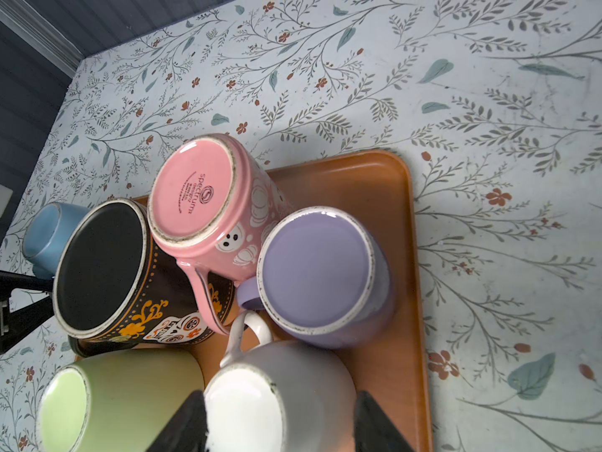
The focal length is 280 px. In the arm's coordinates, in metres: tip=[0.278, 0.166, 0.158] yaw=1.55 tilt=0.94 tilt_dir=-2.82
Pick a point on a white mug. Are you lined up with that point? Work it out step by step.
White mug: pixel (281, 390)
Spot straight below the gripper: (345, 388)
Error right in the picture ≈ -0.018 m
Error up in the picture ≈ 0.002 m
Picture right, in the arm's axes = (cos(yaw), sin(yaw)) = (cos(1.55), sin(1.55)) = (0.021, 1.000)
Picture up, in the arm's axes = (-sin(yaw), cos(yaw)) = (-1.000, 0.021)
Move = error right × picture right + error up × picture up = -0.018 × (0.021, 1.000) + 0.002 × (-1.000, 0.021) = (-0.002, -0.018) m
Target = tip + move = (0.278, 0.166) + (-0.002, -0.018) = (0.276, 0.148) m
Length of the move = √((-0.002)² + (-0.018)²) = 0.018 m
Lined up (within 0.02 m)? 0.018 < 0.02, so yes
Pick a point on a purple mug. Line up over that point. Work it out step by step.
Purple mug: pixel (320, 285)
Spot straight below the gripper: (345, 388)
Error right in the picture ≈ 0.002 m
Error up in the picture ≈ 0.053 m
Picture right, in the arm's axes = (cos(yaw), sin(yaw)) = (cos(1.55), sin(1.55)) = (0.021, 1.000)
Picture up, in the arm's axes = (-sin(yaw), cos(yaw)) = (-1.000, 0.021)
Move = error right × picture right + error up × picture up = 0.002 × (0.021, 1.000) + 0.053 × (-1.000, 0.021) = (-0.053, 0.003) m
Target = tip + move = (0.278, 0.166) + (-0.053, 0.003) = (0.225, 0.169) m
Length of the move = √((-0.053)² + 0.003²) = 0.053 m
Lined up before the move (within 0.02 m)? 0.053 ≥ 0.02, so no
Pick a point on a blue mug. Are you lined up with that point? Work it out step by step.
Blue mug: pixel (52, 226)
Spot straight below the gripper: (345, 388)
Error right in the picture ≈ -0.259 m
Error up in the picture ≈ 0.134 m
Picture right, in the arm's axes = (cos(yaw), sin(yaw)) = (cos(1.55), sin(1.55)) = (0.021, 1.000)
Picture up, in the arm's axes = (-sin(yaw), cos(yaw)) = (-1.000, 0.021)
Move = error right × picture right + error up × picture up = -0.259 × (0.021, 1.000) + 0.134 × (-1.000, 0.021) = (-0.139, -0.256) m
Target = tip + move = (0.278, 0.166) + (-0.139, -0.256) = (0.139, -0.090) m
Length of the move = √((-0.139)² + (-0.256)²) = 0.291 m
Lined up (within 0.02 m)? 0.291 ≥ 0.02, so no
